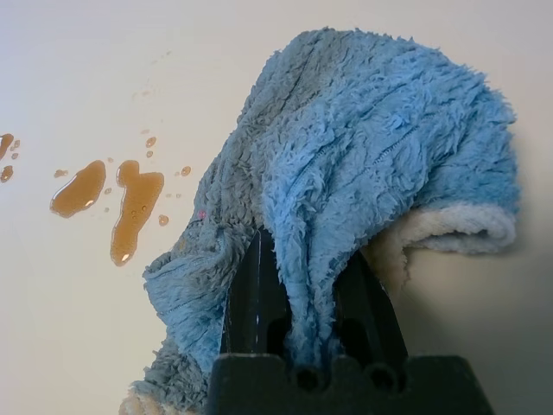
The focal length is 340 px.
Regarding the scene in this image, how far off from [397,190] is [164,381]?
0.284 feet

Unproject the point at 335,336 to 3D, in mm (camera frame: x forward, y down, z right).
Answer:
(79, 30, 15)

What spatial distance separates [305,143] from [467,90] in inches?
1.86

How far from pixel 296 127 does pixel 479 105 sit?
0.051 metres

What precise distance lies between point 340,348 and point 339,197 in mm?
36

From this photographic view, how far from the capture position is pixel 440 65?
0.314 ft

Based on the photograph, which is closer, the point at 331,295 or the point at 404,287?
the point at 331,295

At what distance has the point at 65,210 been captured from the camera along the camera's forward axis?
0.619 ft

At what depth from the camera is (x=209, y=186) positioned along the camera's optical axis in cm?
11.4

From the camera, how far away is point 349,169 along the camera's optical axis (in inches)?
3.47

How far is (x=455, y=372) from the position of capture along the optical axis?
6.0 cm

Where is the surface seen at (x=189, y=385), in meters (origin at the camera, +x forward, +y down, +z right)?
(0.099, 0.052, -0.024)

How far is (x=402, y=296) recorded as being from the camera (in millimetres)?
119

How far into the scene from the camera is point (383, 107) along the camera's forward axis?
9.4 centimetres

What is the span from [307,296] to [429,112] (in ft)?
0.194

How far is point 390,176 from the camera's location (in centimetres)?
8.6

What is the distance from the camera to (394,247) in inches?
4.13

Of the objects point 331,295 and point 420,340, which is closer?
point 331,295

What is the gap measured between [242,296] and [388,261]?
0.051 meters

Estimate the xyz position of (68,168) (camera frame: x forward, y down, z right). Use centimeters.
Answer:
(20.5, -2.4, -12.3)
